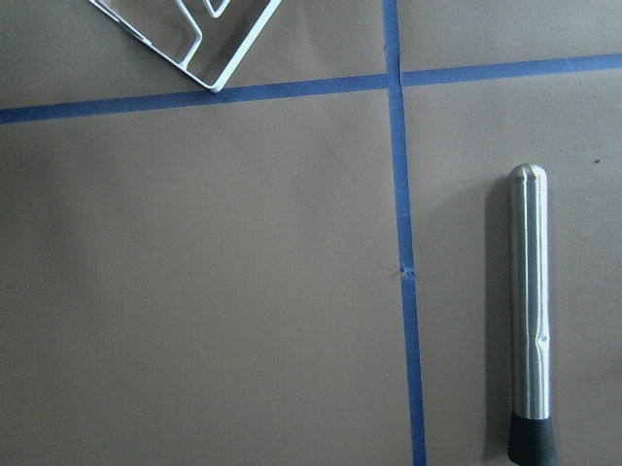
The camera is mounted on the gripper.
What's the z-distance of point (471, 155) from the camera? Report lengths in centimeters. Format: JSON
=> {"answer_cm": 31.5}
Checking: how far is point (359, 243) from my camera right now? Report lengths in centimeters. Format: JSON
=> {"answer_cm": 32.2}
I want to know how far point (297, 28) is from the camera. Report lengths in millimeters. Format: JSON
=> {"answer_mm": 309}
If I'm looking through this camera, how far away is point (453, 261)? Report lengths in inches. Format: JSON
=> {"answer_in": 12.7}
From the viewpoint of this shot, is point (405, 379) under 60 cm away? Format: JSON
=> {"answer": true}
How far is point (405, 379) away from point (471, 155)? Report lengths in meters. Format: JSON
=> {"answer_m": 0.167}
